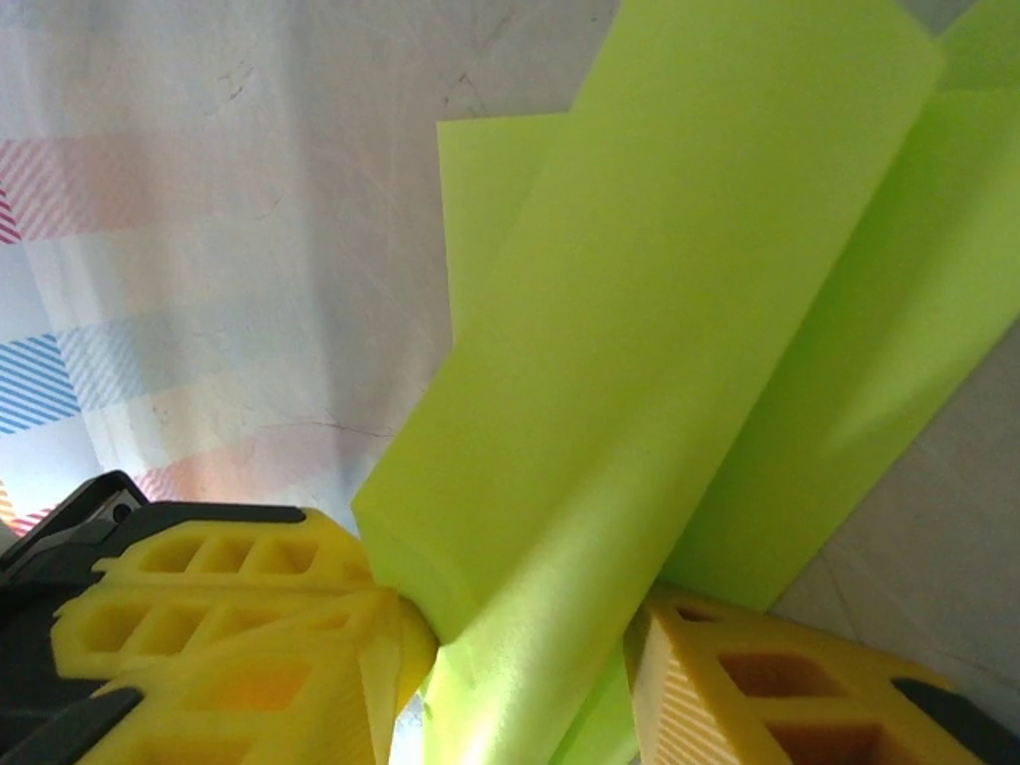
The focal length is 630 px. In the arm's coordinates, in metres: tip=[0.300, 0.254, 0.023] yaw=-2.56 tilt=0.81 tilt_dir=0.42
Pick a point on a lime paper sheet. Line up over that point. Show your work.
Lime paper sheet: pixel (730, 136)
Going straight down, the gripper lands at: (512, 620)
Gap right in the picture: about 0.025 m
Gap up in the picture: about 0.066 m
Picture right, in the arm's axes = (cos(yaw), sin(yaw)) = (cos(-2.56), sin(-2.56)) = (-0.836, -0.549)
Picture up, in the arm's axes = (-sin(yaw), cos(yaw)) = (0.549, -0.836)
Move = gap right * picture right + gap up * picture up = 0.025 * (-0.836, -0.549) + 0.066 * (0.549, -0.836) = (0.015, -0.069) m
Goal = tip + move = (0.300, 0.254) + (0.015, -0.069) = (0.315, 0.185) m
Distance to move = sqrt(0.015^2 + (-0.069)^2) = 0.071 m
Lined up before the move (within 0.02 m)? 0.071 >= 0.02, so no
